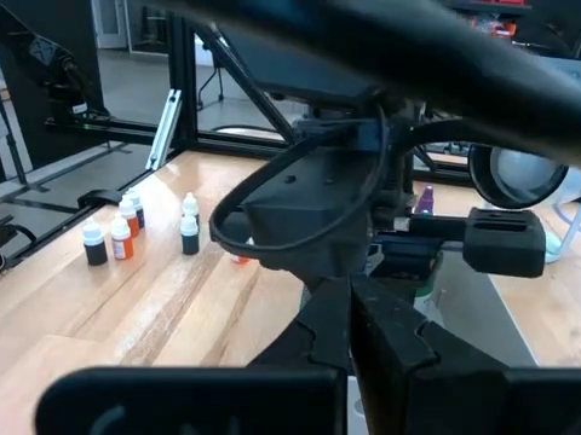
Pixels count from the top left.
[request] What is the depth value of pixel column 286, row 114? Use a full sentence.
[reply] Pixel column 286, row 114 is at a depth of 71.7 cm.
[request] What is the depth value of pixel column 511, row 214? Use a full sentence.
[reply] Pixel column 511, row 214 is at a depth of 18.8 cm.
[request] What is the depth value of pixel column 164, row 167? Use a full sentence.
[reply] Pixel column 164, row 167 is at a depth of 65.3 cm.
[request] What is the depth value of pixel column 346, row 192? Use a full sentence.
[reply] Pixel column 346, row 192 is at a depth of 15.7 cm.
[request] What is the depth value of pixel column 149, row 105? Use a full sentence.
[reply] Pixel column 149, row 105 is at a depth of 337.8 cm.
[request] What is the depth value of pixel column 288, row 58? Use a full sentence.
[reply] Pixel column 288, row 58 is at a depth of 12.3 cm.
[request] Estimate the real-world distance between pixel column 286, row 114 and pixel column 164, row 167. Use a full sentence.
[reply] The direct distance between pixel column 286, row 114 and pixel column 164, row 167 works out to 23.5 cm.
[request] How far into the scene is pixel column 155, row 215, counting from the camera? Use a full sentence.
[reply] The distance from the camera to pixel column 155, row 215 is 50.3 cm.
